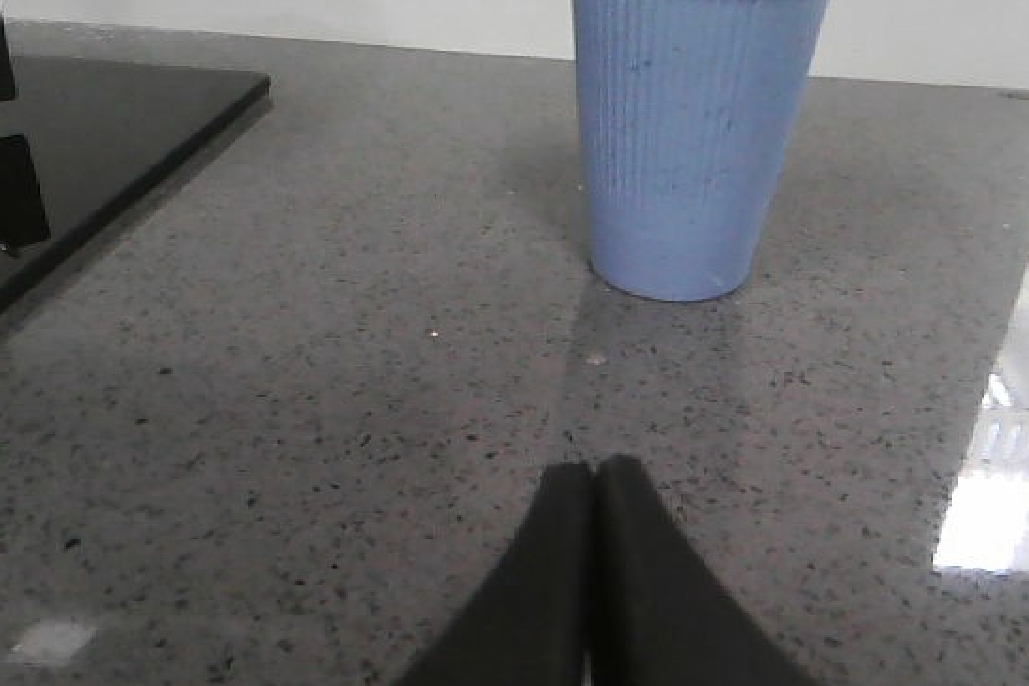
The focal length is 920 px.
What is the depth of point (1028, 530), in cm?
22.4
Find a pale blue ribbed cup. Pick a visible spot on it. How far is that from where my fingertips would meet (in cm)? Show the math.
Where the fingertips would meet: at (614, 531), depth ≈ 11.7 cm
Pale blue ribbed cup: at (698, 25), depth ≈ 25.3 cm
Ahead = object depth − fingertip depth = 25.3 − 11.7 = 13.6 cm
Right of the fingertips ≈ 2.7 cm
Down from the fingertips ≈ -10.1 cm
Straight-line distance = √(ahead² + right² + down²) = √(13.6² + 2.7² + (-10.1)²) = 17.2 cm
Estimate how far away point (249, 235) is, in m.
0.331
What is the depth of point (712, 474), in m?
0.233
